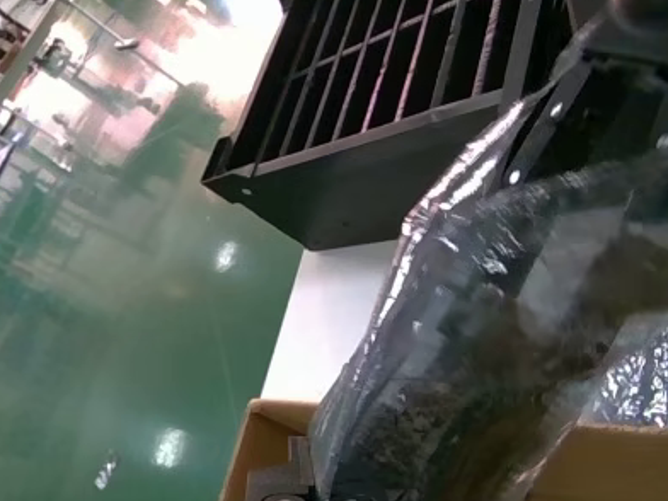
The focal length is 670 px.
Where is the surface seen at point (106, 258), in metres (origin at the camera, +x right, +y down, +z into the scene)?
(-1.235, 0.041, 3.553)

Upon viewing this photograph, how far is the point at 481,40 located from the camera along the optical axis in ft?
1.877

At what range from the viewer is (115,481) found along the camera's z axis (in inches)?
95.68

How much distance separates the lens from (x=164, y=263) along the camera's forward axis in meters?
3.035

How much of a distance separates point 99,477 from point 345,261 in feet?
7.146

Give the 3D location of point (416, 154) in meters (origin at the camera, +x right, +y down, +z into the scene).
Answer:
(0.063, -0.075, 0.524)

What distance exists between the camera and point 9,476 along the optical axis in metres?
3.048

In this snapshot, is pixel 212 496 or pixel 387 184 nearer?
pixel 387 184

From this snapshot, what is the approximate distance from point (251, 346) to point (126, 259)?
4.467 ft

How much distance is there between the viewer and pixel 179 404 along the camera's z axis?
2.389 m

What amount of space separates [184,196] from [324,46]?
2637 millimetres

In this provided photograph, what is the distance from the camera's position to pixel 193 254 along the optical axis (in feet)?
9.503

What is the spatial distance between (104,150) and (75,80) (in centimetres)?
172.7

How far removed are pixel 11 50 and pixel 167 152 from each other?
150.5cm

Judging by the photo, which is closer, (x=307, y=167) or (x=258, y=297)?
(x=307, y=167)

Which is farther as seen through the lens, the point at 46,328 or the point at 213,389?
the point at 46,328

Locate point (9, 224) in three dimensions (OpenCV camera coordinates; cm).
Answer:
(-260.7, -21.0, 517.3)

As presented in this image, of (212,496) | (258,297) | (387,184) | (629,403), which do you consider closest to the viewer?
(629,403)

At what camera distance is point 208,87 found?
3.711 meters

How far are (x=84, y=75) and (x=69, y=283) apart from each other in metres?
2.690

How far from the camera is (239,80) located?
3470 mm

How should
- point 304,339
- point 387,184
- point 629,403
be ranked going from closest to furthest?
point 629,403, point 387,184, point 304,339

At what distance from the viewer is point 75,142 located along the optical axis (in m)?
4.961
